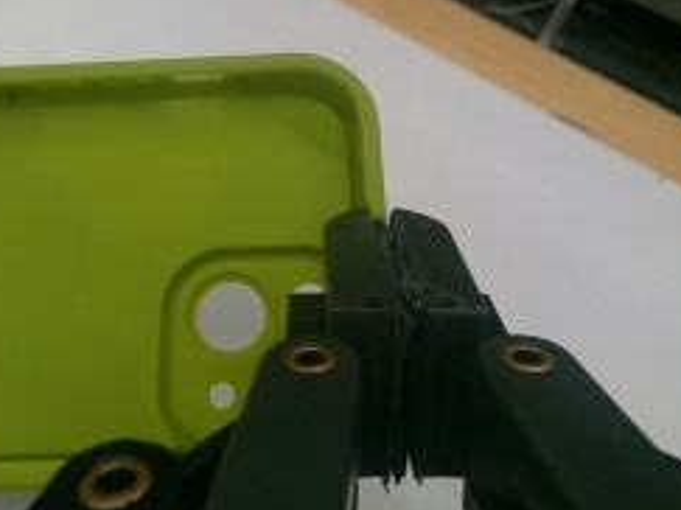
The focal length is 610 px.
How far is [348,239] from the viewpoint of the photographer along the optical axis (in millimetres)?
88

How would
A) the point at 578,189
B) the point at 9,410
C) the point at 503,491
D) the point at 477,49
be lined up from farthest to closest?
the point at 477,49
the point at 578,189
the point at 9,410
the point at 503,491

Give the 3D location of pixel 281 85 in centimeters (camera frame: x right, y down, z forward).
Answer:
(-1.0, -3.0, 10.5)

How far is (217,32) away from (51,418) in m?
0.225

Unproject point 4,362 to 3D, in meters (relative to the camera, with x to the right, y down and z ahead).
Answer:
(-0.053, 0.017, 0.095)

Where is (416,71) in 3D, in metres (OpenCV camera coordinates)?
(0.037, -0.089, 0.293)

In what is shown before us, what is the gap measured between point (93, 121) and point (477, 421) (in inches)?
3.14

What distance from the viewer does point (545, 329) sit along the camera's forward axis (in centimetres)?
21.4

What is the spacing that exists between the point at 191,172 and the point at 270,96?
0.77 inches

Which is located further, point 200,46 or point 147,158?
point 200,46

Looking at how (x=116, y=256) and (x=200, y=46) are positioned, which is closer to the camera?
(x=116, y=256)

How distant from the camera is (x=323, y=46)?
289 mm

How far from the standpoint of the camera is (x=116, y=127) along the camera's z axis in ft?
0.341

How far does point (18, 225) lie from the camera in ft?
0.328

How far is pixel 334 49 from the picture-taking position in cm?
28.9

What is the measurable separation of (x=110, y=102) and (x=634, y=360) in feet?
0.622

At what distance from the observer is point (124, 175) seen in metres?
0.102

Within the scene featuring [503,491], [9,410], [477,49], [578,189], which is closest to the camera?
[503,491]

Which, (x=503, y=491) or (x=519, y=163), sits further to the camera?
(x=519, y=163)

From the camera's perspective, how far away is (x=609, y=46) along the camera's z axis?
1744 millimetres

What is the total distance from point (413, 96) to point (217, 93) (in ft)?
0.618

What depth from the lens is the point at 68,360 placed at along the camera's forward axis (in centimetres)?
9.5

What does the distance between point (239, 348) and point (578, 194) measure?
20.6 centimetres
